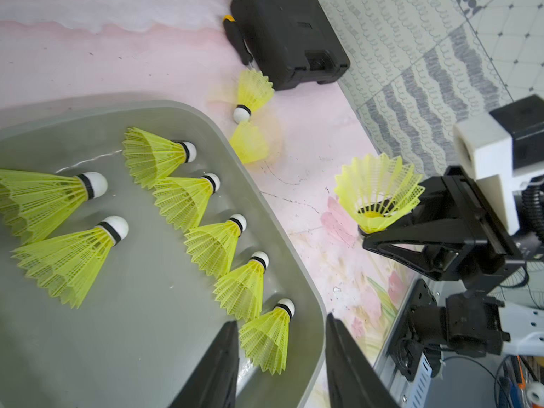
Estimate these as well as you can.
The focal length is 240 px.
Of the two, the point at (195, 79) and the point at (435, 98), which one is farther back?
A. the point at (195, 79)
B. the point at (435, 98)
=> B
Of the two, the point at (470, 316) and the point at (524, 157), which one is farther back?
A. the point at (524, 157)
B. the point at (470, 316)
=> B
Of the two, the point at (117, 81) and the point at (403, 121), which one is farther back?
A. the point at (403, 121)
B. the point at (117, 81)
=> A
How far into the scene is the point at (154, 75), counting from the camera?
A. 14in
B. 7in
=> A
